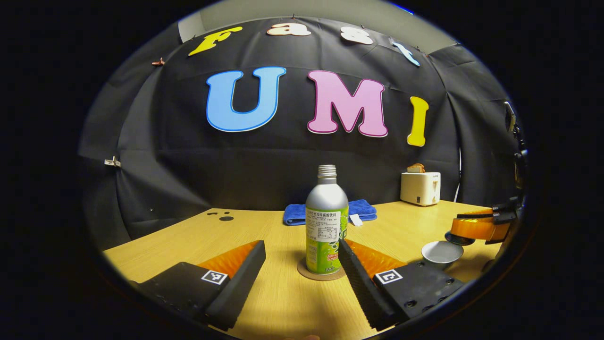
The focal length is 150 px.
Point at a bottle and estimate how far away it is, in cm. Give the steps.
Pixel: (328, 199)
Endpoints: (305, 219), (348, 219)
Apparent size = 348 - 305 = 43 px
Real size ≈ 6.2 cm
Depth = focal length × real size / apparent size = 150 × 6.2 / 43 = 21.6 cm
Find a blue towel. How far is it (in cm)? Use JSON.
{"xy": [294, 215], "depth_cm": 48.9}
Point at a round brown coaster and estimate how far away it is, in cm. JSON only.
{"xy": [322, 277], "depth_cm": 19.2}
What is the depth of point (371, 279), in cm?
6.7
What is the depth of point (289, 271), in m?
0.22
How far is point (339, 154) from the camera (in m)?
0.56
